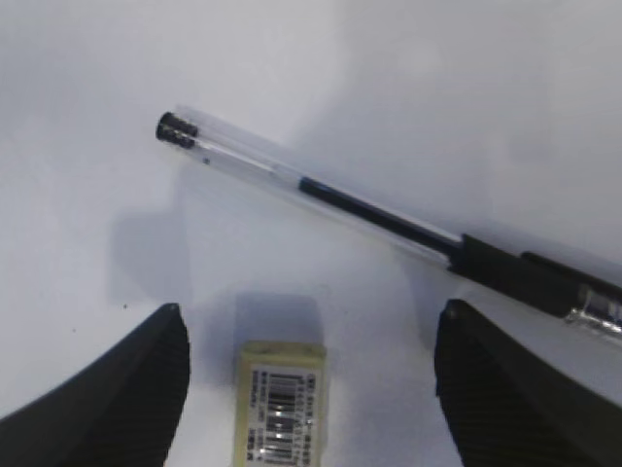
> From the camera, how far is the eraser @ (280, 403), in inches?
4.7 inches.
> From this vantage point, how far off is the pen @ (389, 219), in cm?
12.4 centimetres.
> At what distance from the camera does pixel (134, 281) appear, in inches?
5.2 inches.
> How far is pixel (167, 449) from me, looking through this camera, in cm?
10.5 centimetres.
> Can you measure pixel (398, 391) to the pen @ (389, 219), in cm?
4.7 centimetres.
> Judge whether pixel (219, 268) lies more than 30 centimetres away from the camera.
No.
